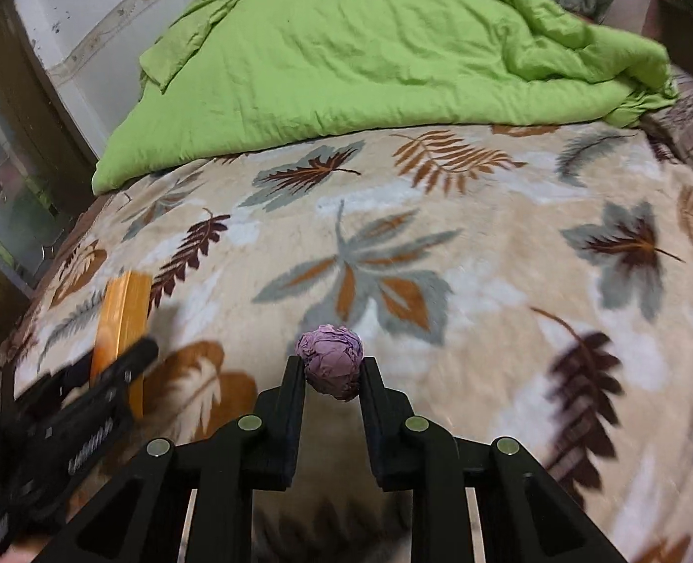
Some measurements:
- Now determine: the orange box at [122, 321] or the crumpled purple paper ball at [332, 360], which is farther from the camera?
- the orange box
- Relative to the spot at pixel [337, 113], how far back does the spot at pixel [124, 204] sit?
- 9 cm
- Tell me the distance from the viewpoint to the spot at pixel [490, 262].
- 20 cm
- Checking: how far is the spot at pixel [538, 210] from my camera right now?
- 23 cm
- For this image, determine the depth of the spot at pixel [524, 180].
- 26 cm
